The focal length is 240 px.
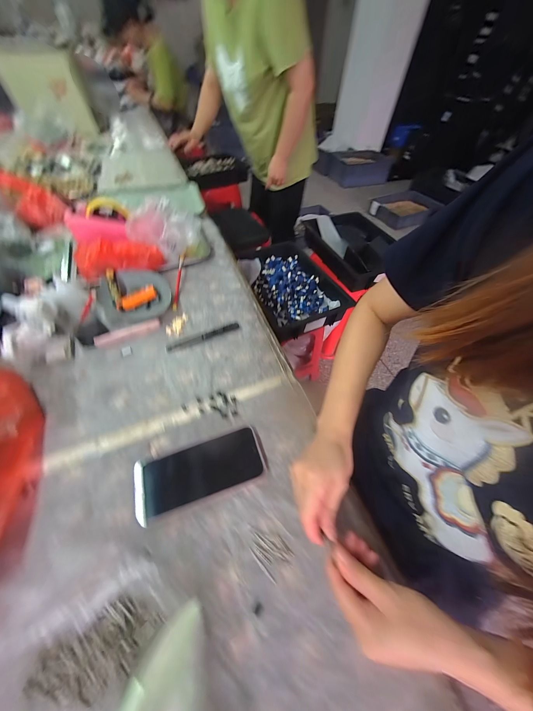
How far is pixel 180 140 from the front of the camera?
1038 millimetres

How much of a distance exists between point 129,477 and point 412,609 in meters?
0.326

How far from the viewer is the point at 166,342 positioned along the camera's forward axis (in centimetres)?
43.9

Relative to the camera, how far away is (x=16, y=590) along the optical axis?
0.571 feet

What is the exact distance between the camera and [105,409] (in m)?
0.364

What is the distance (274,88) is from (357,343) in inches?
39.67

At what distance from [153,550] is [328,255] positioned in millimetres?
1008

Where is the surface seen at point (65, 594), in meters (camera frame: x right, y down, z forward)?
(-0.151, 0.179, 0.177)

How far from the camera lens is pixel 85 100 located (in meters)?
1.161

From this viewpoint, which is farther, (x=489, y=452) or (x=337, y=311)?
(x=337, y=311)

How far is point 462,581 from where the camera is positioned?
271 mm

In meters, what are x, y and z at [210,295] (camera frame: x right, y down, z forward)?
(-0.122, -0.131, 0.515)

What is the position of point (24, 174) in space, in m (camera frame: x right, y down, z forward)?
(-0.902, -0.673, 0.879)

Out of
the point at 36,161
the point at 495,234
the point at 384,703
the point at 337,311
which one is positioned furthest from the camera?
the point at 36,161

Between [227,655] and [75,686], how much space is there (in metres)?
0.128

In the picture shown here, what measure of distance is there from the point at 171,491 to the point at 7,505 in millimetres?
191

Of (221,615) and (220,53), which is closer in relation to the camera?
(221,615)

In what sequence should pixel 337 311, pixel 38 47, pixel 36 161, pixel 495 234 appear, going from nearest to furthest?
1. pixel 495 234
2. pixel 337 311
3. pixel 36 161
4. pixel 38 47

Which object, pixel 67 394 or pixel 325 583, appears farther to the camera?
pixel 67 394

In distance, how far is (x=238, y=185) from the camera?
145.3cm

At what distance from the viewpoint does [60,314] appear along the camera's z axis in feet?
1.407

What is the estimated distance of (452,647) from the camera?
7.34 inches

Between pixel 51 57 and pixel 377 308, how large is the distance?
1791mm
